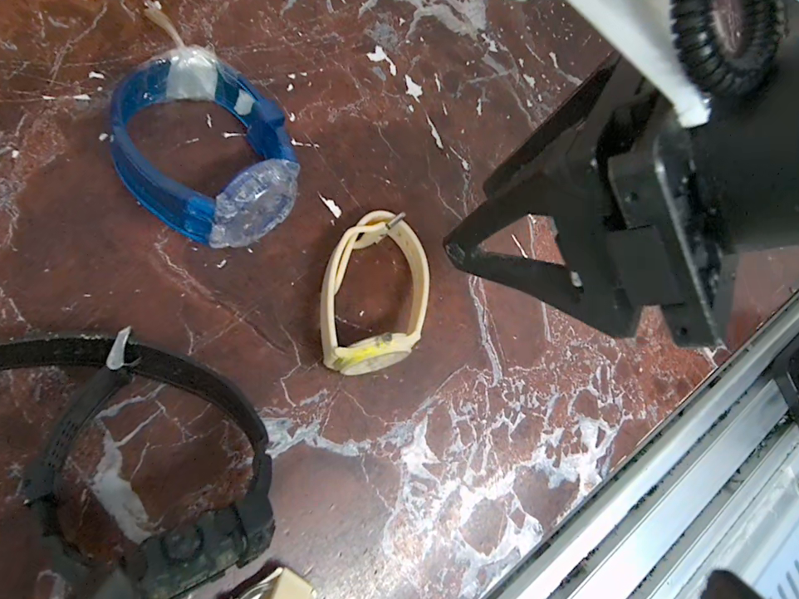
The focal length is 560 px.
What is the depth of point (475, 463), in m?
0.264
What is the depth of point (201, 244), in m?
0.235
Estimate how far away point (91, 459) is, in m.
0.200
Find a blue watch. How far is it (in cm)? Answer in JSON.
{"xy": [233, 218], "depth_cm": 21.0}
